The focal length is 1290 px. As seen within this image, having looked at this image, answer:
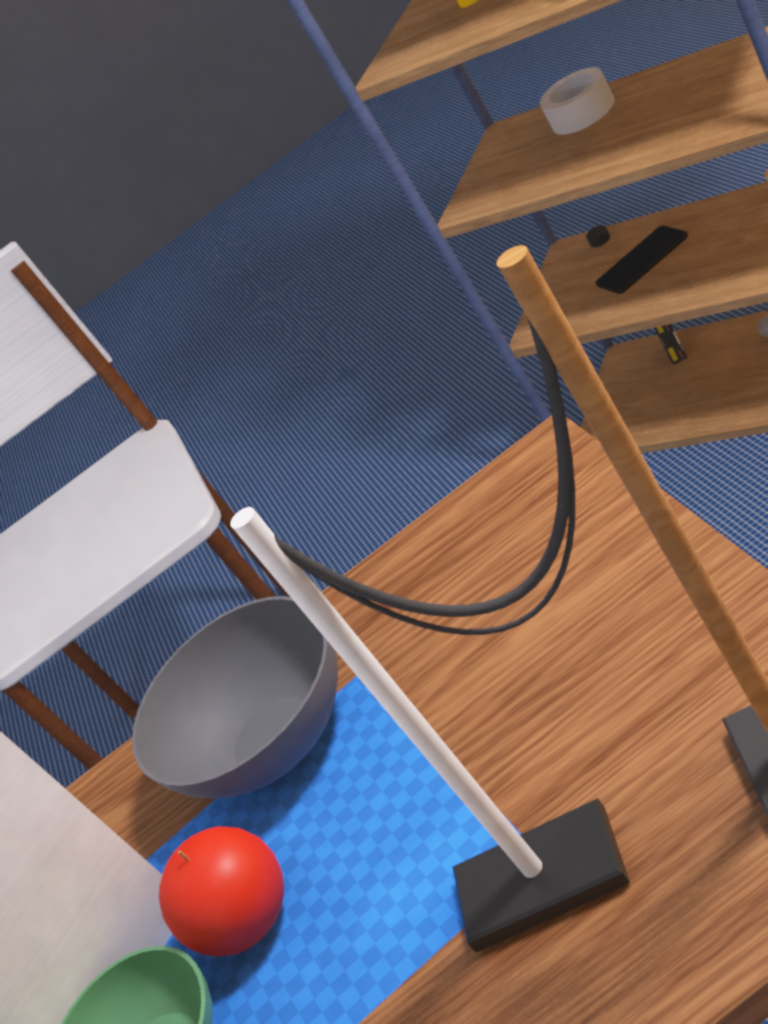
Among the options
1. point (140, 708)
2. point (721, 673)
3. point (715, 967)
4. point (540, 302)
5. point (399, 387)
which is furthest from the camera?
point (399, 387)

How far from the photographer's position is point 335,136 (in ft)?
13.828

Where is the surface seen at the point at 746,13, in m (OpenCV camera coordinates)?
(0.453, -0.623, 1.615)

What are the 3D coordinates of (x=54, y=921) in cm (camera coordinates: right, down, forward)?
(-21.8, 27.1, 85.5)

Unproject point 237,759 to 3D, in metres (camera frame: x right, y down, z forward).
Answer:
(-0.115, 0.195, 1.017)

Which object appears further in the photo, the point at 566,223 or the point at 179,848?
the point at 566,223

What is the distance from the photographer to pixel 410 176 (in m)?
3.659

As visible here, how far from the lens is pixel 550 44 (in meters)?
3.811

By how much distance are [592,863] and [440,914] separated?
111mm

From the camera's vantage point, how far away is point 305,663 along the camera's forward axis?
1038 millimetres

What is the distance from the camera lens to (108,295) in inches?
168.16

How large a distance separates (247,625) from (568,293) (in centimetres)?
132.3

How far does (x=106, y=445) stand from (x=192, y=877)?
106.63 inches

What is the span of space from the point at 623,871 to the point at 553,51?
3.402m

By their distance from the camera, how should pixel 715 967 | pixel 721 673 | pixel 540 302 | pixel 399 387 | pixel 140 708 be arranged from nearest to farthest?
pixel 540 302 → pixel 715 967 → pixel 721 673 → pixel 140 708 → pixel 399 387

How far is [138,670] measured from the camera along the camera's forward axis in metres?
2.602

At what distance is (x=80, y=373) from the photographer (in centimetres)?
217.6

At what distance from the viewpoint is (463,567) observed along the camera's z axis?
104.6cm

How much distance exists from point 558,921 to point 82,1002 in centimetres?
33.4

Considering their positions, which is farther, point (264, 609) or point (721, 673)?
point (264, 609)

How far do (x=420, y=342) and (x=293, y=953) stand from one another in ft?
7.249

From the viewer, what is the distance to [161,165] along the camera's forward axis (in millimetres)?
4214
